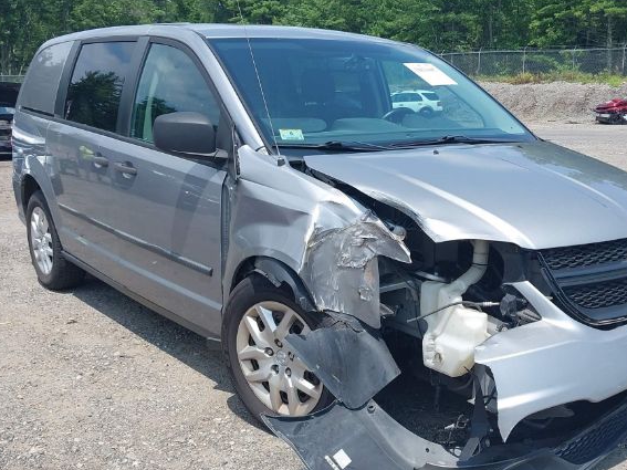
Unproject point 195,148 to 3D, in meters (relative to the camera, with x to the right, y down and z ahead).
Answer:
(-0.60, -0.44, 4.07)

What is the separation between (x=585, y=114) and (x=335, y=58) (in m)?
34.5

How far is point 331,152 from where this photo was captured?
13.1 feet

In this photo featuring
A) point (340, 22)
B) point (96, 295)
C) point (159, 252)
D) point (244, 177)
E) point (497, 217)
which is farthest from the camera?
point (340, 22)

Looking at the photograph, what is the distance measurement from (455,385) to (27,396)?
2.57 meters

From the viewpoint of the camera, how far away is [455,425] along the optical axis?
350cm

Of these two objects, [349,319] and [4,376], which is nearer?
[349,319]

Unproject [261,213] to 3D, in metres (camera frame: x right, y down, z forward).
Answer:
(-0.25, -0.10, 3.80)

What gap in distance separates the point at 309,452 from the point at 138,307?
131 inches

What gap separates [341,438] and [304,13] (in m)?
57.1

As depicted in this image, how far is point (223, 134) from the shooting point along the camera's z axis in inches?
163

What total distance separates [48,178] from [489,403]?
4.28 metres

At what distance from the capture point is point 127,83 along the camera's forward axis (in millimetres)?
5112

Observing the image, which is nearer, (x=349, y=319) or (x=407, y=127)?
(x=349, y=319)

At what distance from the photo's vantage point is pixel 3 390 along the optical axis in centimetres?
470

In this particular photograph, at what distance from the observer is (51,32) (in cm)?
6178

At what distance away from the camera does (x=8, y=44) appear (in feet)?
205

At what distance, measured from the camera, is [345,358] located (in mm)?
3345

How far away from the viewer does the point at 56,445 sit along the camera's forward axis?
4.00 meters

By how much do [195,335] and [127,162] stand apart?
1.36 meters

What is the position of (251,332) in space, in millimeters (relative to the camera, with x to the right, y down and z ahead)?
(-303, 478, 3895)

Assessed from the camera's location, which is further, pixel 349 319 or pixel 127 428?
pixel 127 428

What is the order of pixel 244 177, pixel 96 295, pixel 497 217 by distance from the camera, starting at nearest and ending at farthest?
1. pixel 497 217
2. pixel 244 177
3. pixel 96 295
